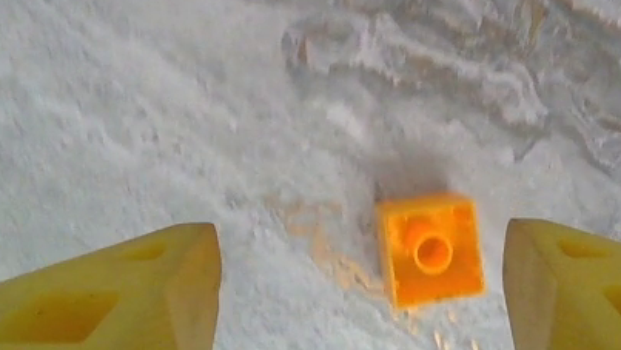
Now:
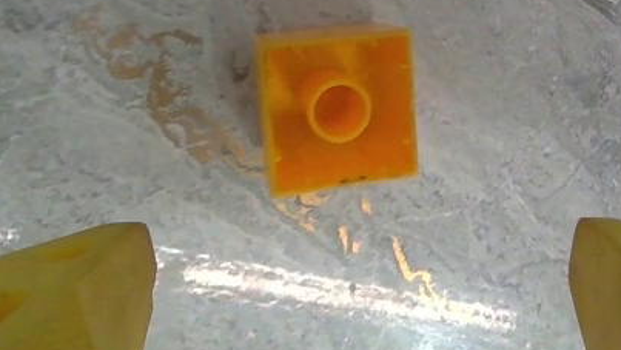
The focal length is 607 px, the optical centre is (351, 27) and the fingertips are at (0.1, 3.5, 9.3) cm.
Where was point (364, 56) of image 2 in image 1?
[444, 215]
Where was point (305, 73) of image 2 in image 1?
[409, 227]
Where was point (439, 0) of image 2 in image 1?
[491, 172]
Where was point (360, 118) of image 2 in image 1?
[446, 257]
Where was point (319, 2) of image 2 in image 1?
[413, 179]
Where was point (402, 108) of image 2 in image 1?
[472, 248]
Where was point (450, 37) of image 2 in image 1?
[500, 197]
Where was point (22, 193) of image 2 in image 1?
[234, 312]
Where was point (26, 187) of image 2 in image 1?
[237, 308]
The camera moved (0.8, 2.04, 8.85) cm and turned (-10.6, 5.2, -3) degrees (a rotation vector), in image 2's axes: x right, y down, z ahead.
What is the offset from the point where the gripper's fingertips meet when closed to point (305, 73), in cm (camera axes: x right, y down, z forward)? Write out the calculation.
In image 1: (409, 227)
Lens distortion: small
With the camera's turn undone = (409, 227) rotated by (10.6, -5.2, 3) degrees = (345, 109)
Shift in x = 345 - 305 = 40 px
Pixels from centre = 345 - 351 = -6 px
Depth = (focal length * move right - pixels from centre * move ahead) / shift = (607 * 0.8 - (-6) * 8.85) / 40 = (485.6 - (-53.1)) / 40 = 538.7 / 40 = 13.5 cm
Right of the camera = (x - centre x) * depth / focal length = (305 - 351) * 13.5 / 607 = -1.0 cm
Down from the camera = (y - centre y) * depth / focal length = (73 - 27) * 13.5 / 607 = 1.0 cm
Offset = (right, down, depth) - fingertips = (-1.0, 1.0, 13.5) - (0.1, 3.5, 9.3) = (-1.1, -2.5, 4.2) cm
Between the fingers? no
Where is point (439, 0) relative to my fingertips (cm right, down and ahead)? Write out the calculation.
In image 1: (491, 172)
Lens distortion: small
With the camera's turn undone = (491, 172) rotated by (10.6, -5.2, 3) degrees = (426, 61)
Shift in y = 61 - 0 = 61 px
Pixels from centre = 61 - 27 = 34 px
Depth = (focal length * move down - pixels from centre * move ahead) / shift = (607 * 2.04 - 34 * 8.85) / 61 = (1238.28 - 300.9) / 61 = 937.38 / 61 = 15.4 cm
Right of the camera = (x - centre x) * depth / focal length = (439 - 351) * 15.4 / 607 = 2.2 cm
Down from the camera = (y - centre y) * depth / focal length = (0 - 27) * 15.4 / 607 = -0.7 cm
Offset = (right, down, depth) - fingertips = (2.2, -0.7, 15.4) - (0.1, 3.5, 9.3) = (2.1, -4.2, 6.1) cm
Between the fingers? no
